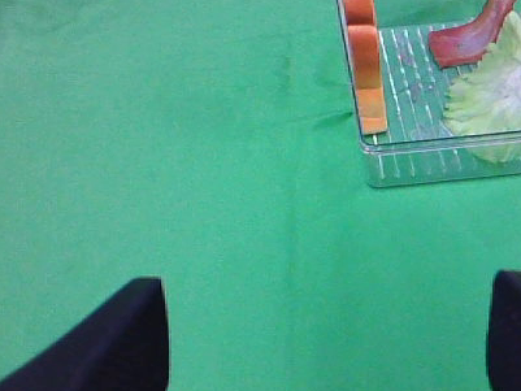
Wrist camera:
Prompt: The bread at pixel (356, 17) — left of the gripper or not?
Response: No

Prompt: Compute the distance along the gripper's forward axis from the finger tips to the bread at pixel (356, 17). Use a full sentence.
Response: Counting only the direction the gripper points, the bread at pixel (356, 17) is ahead of the jaw tips by 30.1 cm.

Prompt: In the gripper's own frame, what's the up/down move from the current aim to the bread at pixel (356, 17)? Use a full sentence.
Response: The up/down offset of the bread at pixel (356, 17) from the tool axis, in the gripper frame, is 0.8 cm up.

